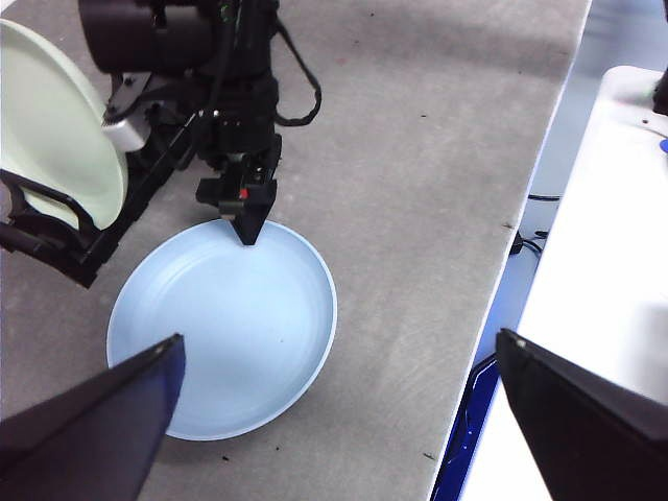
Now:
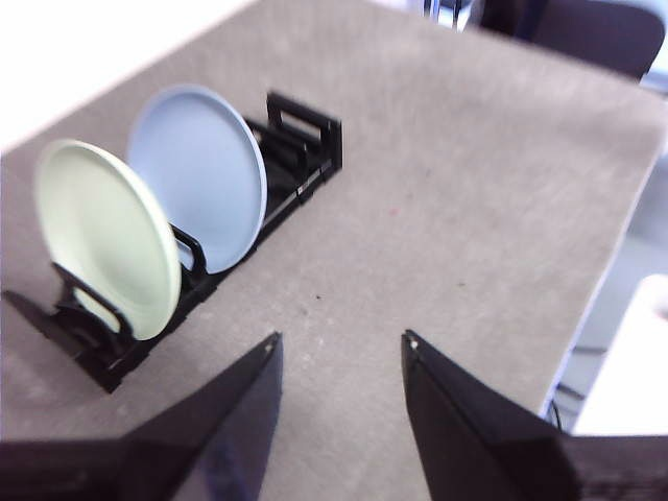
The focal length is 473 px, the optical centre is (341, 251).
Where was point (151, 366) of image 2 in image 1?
[124, 255]
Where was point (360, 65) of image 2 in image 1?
out of view
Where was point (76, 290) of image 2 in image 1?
[26, 195]
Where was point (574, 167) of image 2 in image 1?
out of view
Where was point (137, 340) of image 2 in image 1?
[99, 230]
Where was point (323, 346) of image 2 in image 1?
[293, 201]
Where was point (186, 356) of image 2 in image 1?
[157, 239]
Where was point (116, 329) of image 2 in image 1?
[76, 224]
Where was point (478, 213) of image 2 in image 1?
[430, 43]
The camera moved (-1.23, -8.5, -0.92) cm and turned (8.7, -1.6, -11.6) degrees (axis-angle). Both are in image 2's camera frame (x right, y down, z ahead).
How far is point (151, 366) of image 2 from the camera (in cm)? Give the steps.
Match in image 1: (124, 255)
Lens distortion: small
Without the rotation = (124, 255) rotated by (-8.7, 1.6, 11.6) degrees = (135, 284)
Parallax in y = 284 - 366 = -82 px
Pixels from centre = 284 - 251 = 33 px
Depth = (focal length * move down - pixels from centre * move ahead) / parallax = (473 * (-8.5) - 33 * (-0.92)) / (-82) = (-4020.5 - (-30.36)) / (-82) = -3990.14 / (-82) = 48.7 cm
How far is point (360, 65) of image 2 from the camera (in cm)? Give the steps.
Match in image 1: out of view, so can't triangulate
Estimated depth ~ 81.2 cm
